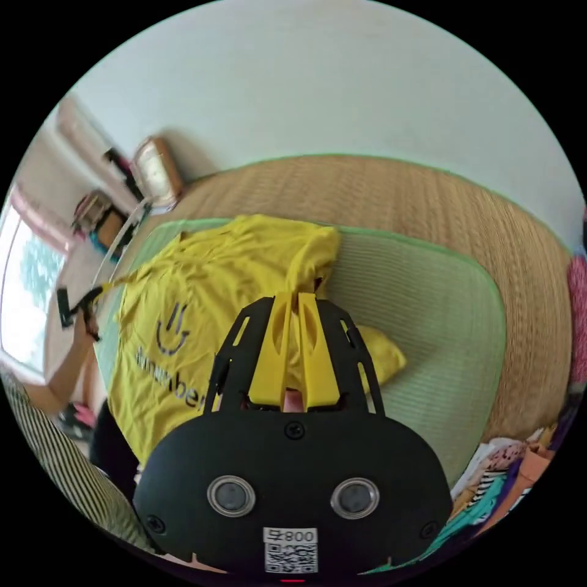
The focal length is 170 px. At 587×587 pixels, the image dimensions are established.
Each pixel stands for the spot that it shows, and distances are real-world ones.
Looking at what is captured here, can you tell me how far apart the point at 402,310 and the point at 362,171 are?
30.5 centimetres

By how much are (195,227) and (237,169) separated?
255 mm

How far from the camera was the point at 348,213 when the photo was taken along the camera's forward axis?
265mm

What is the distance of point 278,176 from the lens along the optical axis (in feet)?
1.193

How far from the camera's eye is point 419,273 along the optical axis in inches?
7.70

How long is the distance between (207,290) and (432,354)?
0.354 meters

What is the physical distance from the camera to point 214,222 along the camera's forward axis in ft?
1.220

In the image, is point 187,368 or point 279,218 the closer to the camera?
point 187,368

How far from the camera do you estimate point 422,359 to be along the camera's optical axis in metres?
0.160

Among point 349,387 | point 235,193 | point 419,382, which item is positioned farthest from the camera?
point 235,193

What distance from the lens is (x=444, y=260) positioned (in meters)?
0.189

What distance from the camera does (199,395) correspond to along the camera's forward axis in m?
0.217

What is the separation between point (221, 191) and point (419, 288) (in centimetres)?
54.8

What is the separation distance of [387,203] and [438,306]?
19.3 cm

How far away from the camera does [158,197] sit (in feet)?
1.937

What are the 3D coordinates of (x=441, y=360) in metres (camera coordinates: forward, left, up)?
(0.151, -0.173, -0.073)

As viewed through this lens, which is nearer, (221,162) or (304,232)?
(304,232)

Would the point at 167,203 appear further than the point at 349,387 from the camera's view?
Yes

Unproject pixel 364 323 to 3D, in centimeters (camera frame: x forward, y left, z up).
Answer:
(19.6, -8.3, -3.1)

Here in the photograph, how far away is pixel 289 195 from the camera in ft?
1.056

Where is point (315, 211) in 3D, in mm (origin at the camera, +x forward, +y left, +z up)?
(286, -37, 156)

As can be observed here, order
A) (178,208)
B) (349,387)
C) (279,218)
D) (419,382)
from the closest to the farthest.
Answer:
1. (349,387)
2. (419,382)
3. (279,218)
4. (178,208)

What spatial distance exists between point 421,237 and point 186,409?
467 millimetres
